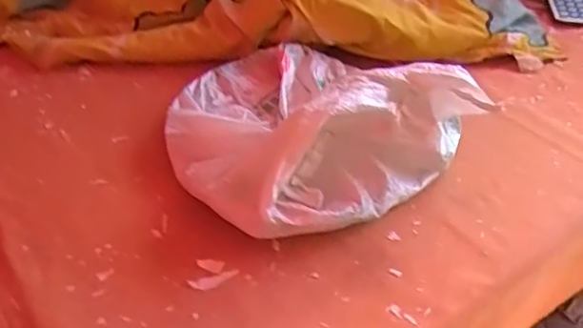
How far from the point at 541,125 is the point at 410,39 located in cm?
26.7

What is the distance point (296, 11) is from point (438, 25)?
25.9 centimetres

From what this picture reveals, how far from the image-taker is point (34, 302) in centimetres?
61.8

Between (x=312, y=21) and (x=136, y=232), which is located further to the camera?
(x=312, y=21)

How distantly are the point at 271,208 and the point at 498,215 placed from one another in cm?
31.7

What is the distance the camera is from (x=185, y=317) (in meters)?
0.621

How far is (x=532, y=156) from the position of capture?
2.774ft

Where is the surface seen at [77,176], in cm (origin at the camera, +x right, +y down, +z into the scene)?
(-30.0, 1.8, 78.0)

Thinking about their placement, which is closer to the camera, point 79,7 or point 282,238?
point 282,238

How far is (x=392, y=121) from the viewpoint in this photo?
714 mm

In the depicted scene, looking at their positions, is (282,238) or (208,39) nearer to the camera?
(282,238)

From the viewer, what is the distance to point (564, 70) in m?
1.061

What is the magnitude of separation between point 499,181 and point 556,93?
0.305 m

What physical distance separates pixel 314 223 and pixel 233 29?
545 mm

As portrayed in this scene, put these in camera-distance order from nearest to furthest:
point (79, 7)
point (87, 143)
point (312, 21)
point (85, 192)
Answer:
point (85, 192) → point (87, 143) → point (312, 21) → point (79, 7)

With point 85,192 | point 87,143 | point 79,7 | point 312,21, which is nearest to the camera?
point 85,192

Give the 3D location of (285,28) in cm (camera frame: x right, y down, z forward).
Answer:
(-1.1, -24.3, 99.5)

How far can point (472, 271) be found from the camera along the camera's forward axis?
2.248 ft

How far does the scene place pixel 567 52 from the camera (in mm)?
1107

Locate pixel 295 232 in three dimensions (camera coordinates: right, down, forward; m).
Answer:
(0.005, 0.083, 0.680)

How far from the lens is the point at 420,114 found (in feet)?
2.425

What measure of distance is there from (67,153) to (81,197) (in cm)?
10.9

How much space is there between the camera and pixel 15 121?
0.854 m
